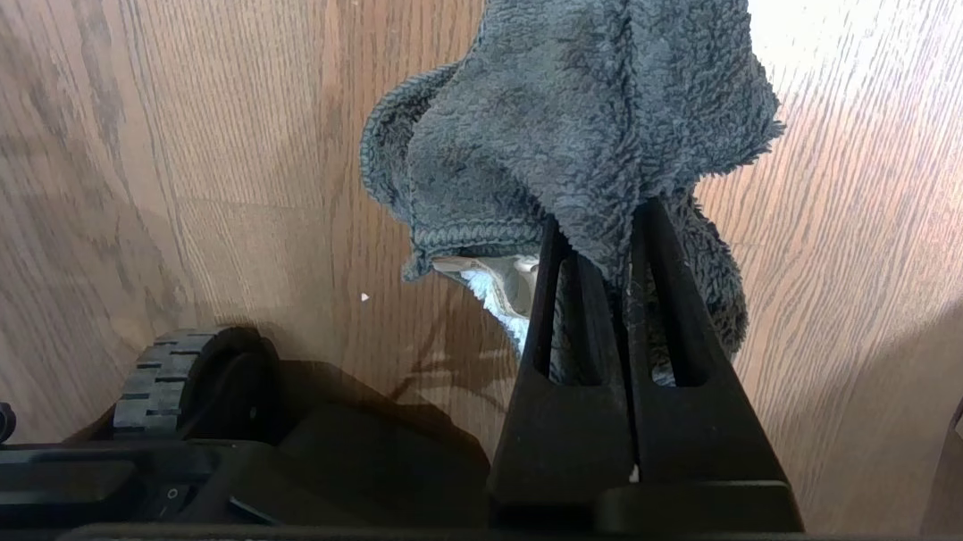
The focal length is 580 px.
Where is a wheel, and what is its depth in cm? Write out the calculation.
Pixel: (170, 388)
Endpoints: (150, 347), (209, 406)
Size in pixels = sqrt((209 - 150)^2 + (406 - 347)^2) = 83 px
True size: about 6.8 cm
Distance from the camera = focal length * true size / size in pixels = 580 * 6.8 / 83 = 47.5 cm
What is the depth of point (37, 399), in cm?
59.2
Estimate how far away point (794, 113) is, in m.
0.434
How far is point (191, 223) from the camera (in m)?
0.504
